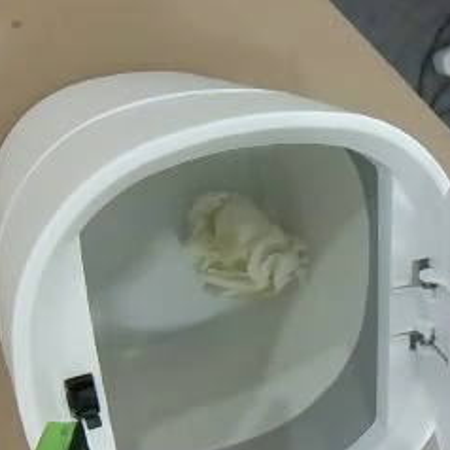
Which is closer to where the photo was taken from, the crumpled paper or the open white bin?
The open white bin is nearer the lens.
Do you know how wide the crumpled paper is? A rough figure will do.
The crumpled paper: about 52 mm.
